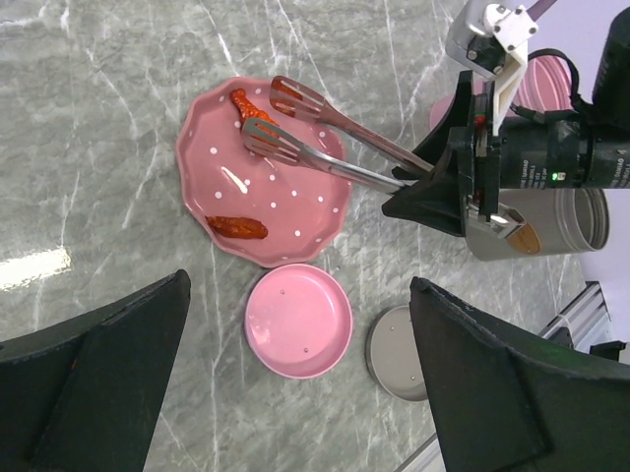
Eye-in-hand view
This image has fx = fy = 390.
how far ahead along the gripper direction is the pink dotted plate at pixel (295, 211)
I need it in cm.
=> 20.7 cm
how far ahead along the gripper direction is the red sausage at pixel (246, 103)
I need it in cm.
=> 26.6 cm
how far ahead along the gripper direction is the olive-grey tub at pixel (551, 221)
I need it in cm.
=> 24.4 cm
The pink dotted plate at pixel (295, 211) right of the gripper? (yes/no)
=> No
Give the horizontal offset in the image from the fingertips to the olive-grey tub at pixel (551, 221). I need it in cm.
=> 30.1 cm right
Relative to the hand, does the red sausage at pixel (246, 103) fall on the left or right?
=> Left
